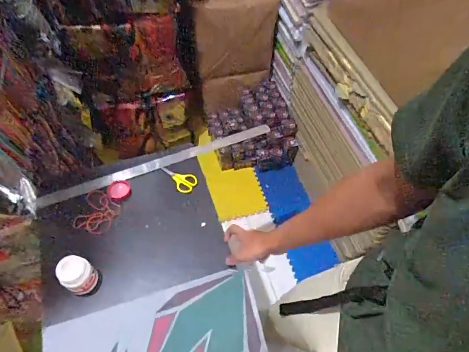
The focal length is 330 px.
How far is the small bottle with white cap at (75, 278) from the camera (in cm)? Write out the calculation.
Endpoints: (58, 261), (96, 290)
Real span ≈ 9.6 cm
Span in the image = sqrt((96 - 58)^2 + (290 - 261)^2) = 48 px
Depth = focal length * real span / span in the image = 330 * 9.6 / 48 = 66.0 cm
